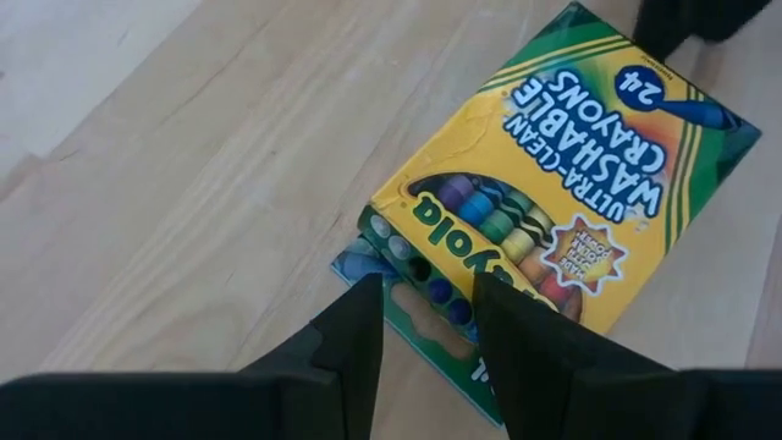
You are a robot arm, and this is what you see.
Estimate the camera's range to the yellow-green crayon box. A rough figure will do. Reply in plain English. It's 0.12 metres away.
Find the true width of the yellow-green crayon box. A rough figure will do. Reply in plain English. Looks like 0.07 metres.
Quick question, how long is the yellow-green crayon box? A rough figure will do. Reply in plain English. Around 0.11 metres long.
